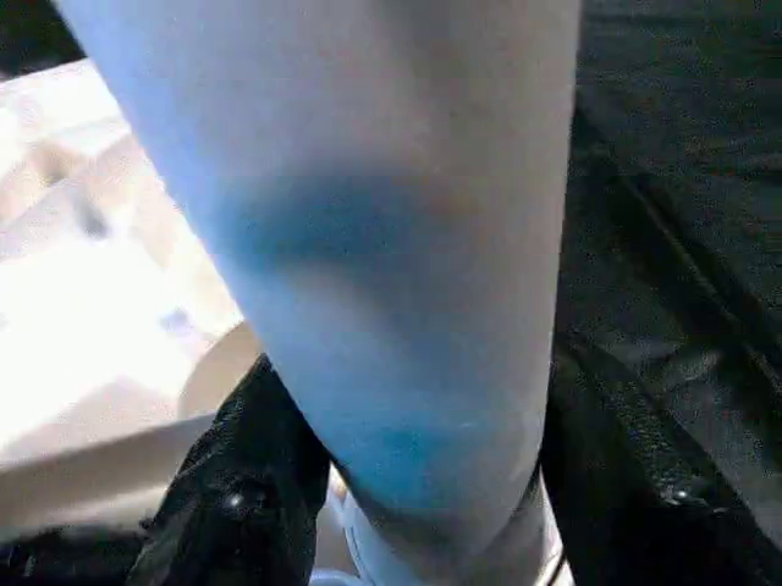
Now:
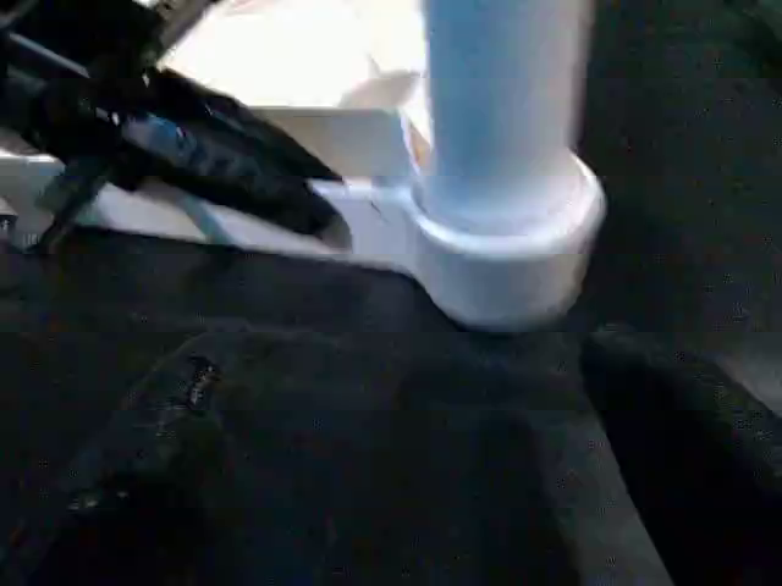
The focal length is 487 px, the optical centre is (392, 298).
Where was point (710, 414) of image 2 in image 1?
on the gripper
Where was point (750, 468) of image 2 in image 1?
on the gripper
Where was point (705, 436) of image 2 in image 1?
on the gripper
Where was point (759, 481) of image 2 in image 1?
on the gripper
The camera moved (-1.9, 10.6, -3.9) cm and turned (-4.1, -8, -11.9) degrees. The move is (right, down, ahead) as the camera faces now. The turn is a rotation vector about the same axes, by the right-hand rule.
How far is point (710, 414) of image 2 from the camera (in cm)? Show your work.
In image 1: it moves with the camera, so can't triangulate
Depth by eye ≈ 6.1 cm
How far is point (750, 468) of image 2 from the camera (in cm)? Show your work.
In image 1: it moves with the camera, so can't triangulate
Depth by eye ≈ 5.5 cm
